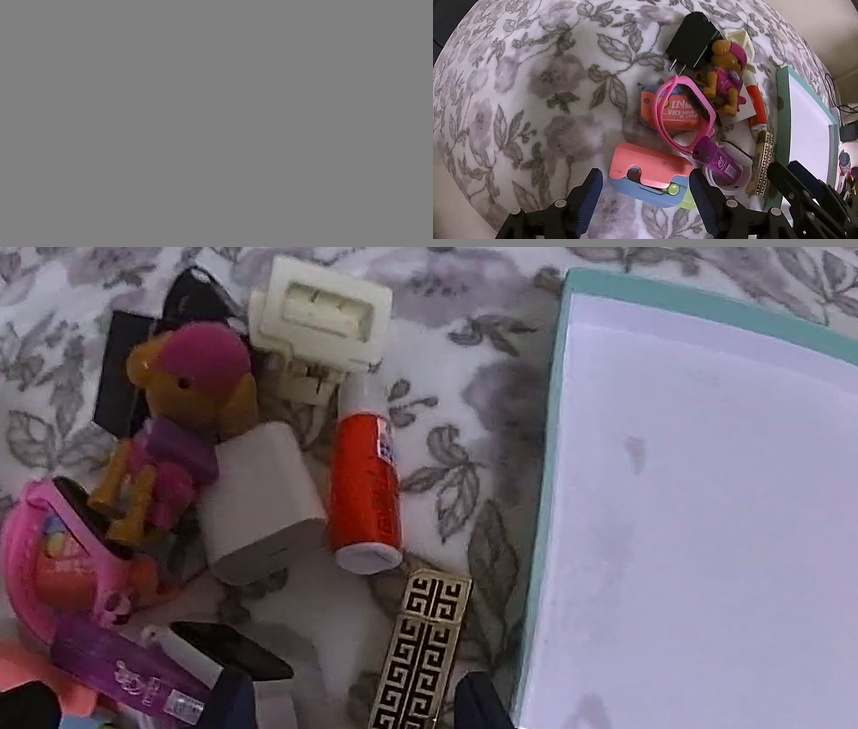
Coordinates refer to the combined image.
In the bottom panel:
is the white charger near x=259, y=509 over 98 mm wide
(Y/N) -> N
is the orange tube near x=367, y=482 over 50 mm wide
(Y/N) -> N
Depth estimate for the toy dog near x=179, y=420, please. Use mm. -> Approximately 173 mm
